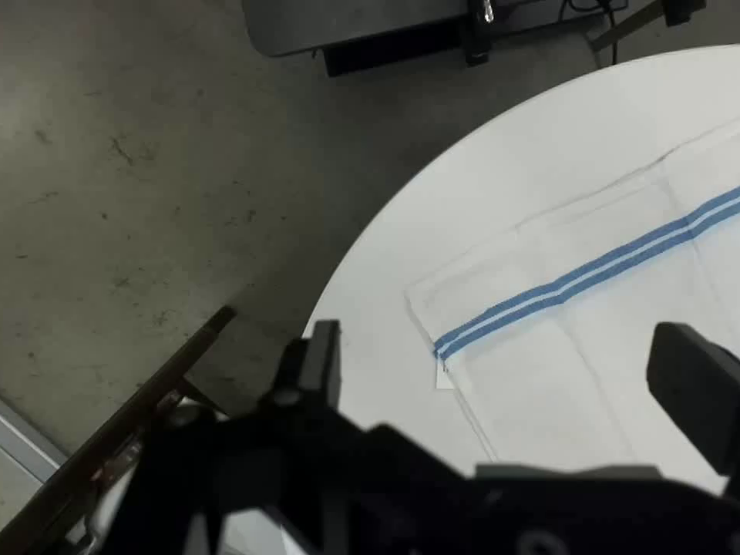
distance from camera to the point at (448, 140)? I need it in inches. about 51.0 inches
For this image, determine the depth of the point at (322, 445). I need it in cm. about 10.0 centimetres
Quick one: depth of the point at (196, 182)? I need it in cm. about 135.2 centimetres
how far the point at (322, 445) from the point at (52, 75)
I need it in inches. about 58.8 inches
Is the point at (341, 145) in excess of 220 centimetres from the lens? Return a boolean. false
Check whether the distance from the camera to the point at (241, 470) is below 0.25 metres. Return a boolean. true
